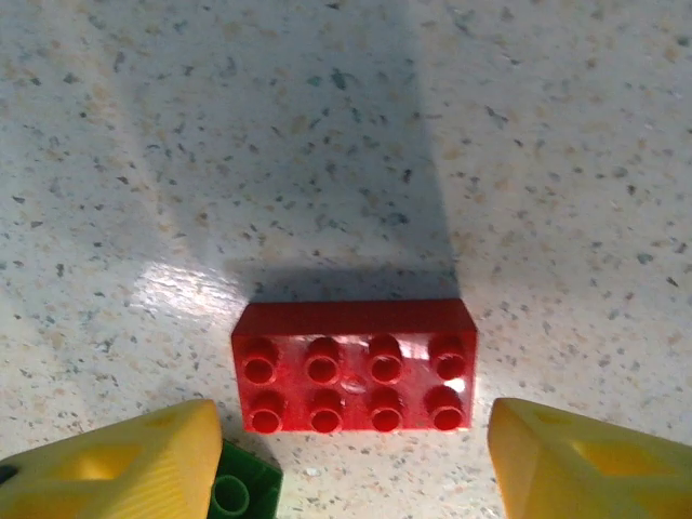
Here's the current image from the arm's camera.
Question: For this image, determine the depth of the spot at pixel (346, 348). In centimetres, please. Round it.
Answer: Around 11 cm

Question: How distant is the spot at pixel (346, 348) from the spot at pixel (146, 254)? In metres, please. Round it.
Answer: Around 0.06 m

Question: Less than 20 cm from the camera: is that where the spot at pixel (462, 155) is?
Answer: Yes

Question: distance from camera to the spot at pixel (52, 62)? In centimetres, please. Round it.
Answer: Around 10 cm

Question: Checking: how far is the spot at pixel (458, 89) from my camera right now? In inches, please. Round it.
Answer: Around 4 in

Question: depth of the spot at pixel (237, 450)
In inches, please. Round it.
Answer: Around 6 in

